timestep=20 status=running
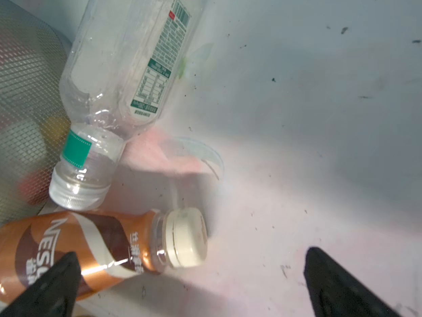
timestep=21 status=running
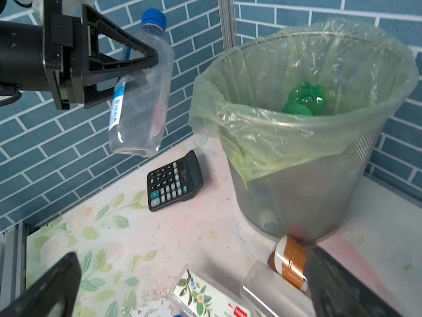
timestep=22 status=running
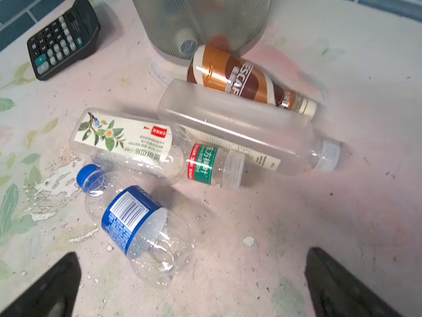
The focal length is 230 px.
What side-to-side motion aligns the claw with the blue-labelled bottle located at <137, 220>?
4.9 cm to the left.

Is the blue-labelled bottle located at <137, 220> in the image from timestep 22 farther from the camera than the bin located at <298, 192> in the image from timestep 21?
No.

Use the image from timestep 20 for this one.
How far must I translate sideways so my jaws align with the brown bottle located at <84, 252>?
6.4 cm to the left.

